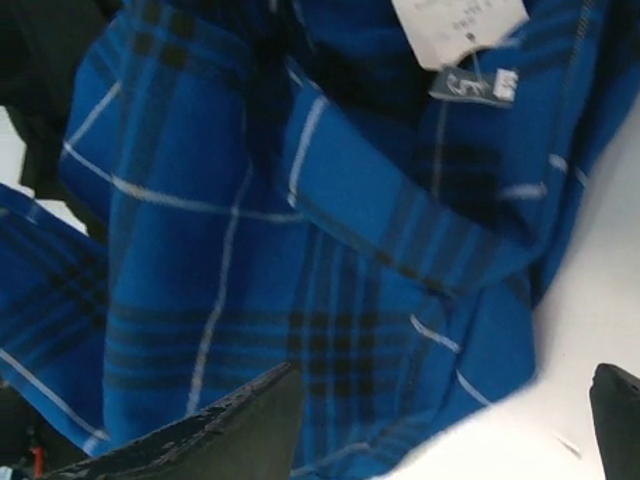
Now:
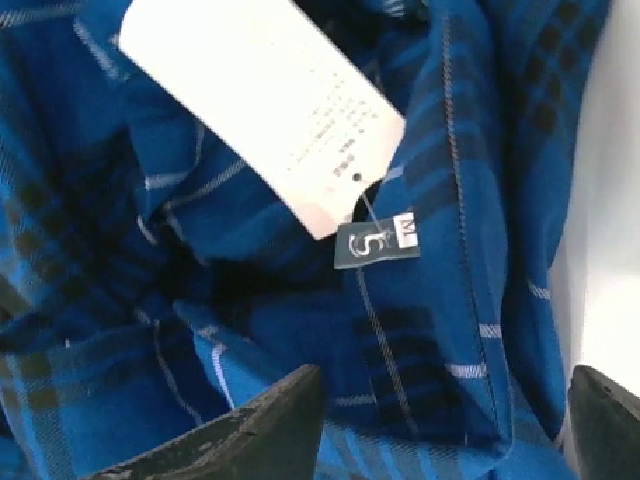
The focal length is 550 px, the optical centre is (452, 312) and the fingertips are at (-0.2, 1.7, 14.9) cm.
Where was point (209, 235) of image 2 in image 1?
[329, 26]
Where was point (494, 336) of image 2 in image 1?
[560, 168]
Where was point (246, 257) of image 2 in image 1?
[352, 58]
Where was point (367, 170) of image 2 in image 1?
[480, 35]
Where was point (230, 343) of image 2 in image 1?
[333, 102]
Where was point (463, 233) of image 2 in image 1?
[565, 90]
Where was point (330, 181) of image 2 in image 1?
[448, 30]
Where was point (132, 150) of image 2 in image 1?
out of view
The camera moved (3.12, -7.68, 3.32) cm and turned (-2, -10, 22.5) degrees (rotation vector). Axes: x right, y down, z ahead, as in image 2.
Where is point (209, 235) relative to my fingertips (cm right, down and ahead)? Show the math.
Match in image 1: (329, 26)
Lens distortion: small
With the camera's turn undone = (329, 26) rotated by (2, 10, -22.5) degrees = (323, 63)
Parallax in y = 63 - 235 = -172 px
Pixels from centre = 63 - 312 = -249 px
Depth = (focal length * move down - pixels from centre * move ahead) / parallax = (550 * (-7.68) - (-249) * 3.32) / (-172) = (-4224 - (-826.68)) / (-172) = -3397.32 / (-172) = 19.8 cm
Right of the camera = (x - centre x) * depth / focal length = (209 - 452) * 19.8 / 550 = -8.7 cm
Down from the camera = (y - centre y) * depth / focal length = (235 - 312) * 19.8 / 550 = -2.8 cm
Offset = (right, down, depth) - fingertips = (-8.7, -2.8, 19.8) - (-0.2, 1.7, 14.9) = (-8.5, -4.5, 4.9) cm
Between the fingers? no
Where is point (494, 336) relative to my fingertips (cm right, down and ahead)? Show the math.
Match in image 1: (560, 168)
Lens distortion: small
With the camera's turn undone = (560, 168) rotated by (2, 10, -22.5) degrees = (591, 90)
Parallax in y = 90 - 336 = -246 px
Pixels from centre = 90 - 312 = -222 px
Depth = (focal length * move down - pixels from centre * move ahead) / parallax = (550 * (-7.68) - (-222) * 3.32) / (-246) = (-4224 - (-737.04)) / (-246) = -3486.96 / (-246) = 14.2 cm
Right of the camera = (x - centre x) * depth / focal length = (494 - 452) * 14.2 / 550 = 1.1 cm
Down from the camera = (y - centre y) * depth / focal length = (336 - 312) * 14.2 / 550 = 0.6 cm
Offset = (right, down, depth) - fingertips = (1.1, 0.6, 14.2) - (-0.2, 1.7, 14.9) = (1.3, -1.1, -0.7) cm
Between the fingers? maybe
